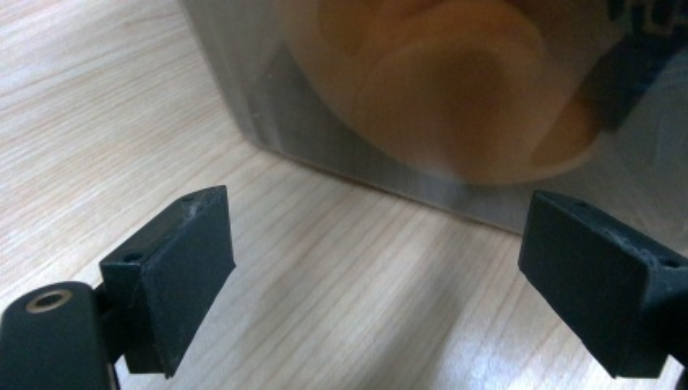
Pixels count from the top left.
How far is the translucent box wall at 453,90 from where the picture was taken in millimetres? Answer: 95 mm
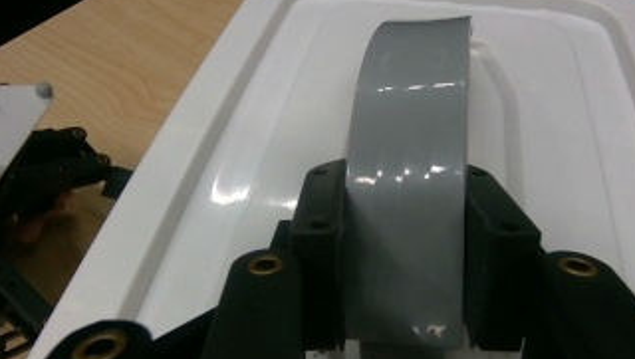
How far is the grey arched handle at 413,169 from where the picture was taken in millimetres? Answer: 101 mm
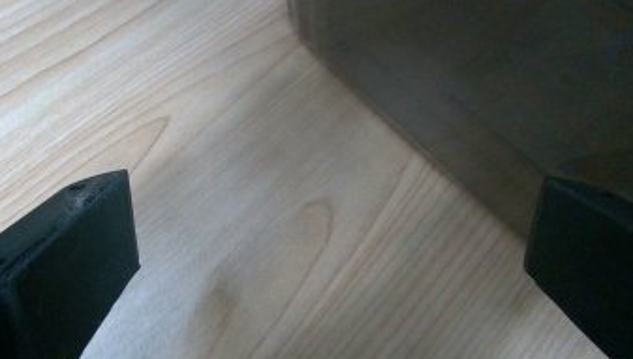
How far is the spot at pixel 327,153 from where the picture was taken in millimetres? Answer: 144 mm
